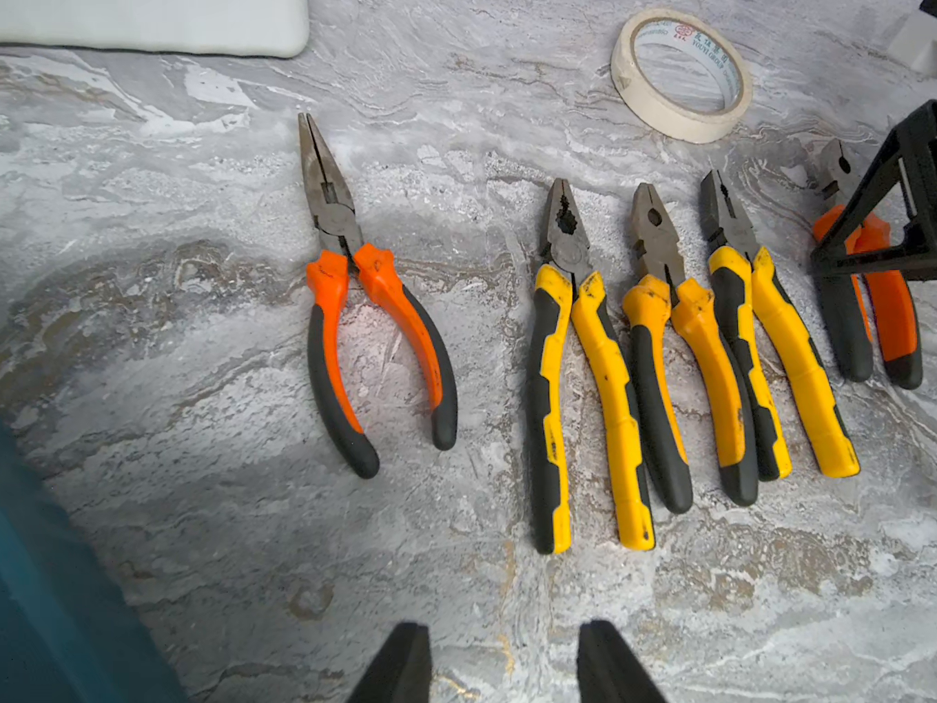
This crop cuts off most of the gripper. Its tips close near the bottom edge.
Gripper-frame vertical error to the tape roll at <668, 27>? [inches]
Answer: Move 6.0 inches up.
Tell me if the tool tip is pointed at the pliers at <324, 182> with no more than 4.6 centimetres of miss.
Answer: No
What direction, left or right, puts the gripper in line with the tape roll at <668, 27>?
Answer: From what I can see, right.
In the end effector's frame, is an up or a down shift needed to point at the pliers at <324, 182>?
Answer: Go up.
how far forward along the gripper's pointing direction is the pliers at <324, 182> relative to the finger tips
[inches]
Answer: Approx. 6.5 inches.
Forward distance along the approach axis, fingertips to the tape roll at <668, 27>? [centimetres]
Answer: It's 32.9 centimetres.
